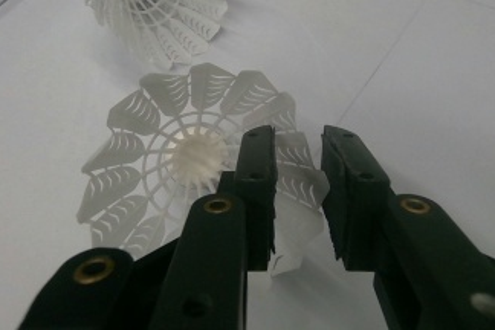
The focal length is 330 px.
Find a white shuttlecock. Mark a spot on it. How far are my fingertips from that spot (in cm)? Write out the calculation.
Where the fingertips would meet: at (297, 172), depth ≈ 11.2 cm
White shuttlecock: at (158, 2), depth ≈ 19.9 cm
Forward = object depth - fingertip depth = 19.9 - 11.2 = 8.7 cm
Right of the fingertips ≈ -7.7 cm
Down from the fingertips ≈ -9.6 cm
Distance = √(forward² + right² + down²) = √(8.7² + (-7.7)² + (-9.6)²) = 15.1 cm
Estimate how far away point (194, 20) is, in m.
0.193
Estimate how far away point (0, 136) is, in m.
0.183
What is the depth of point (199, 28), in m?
0.192
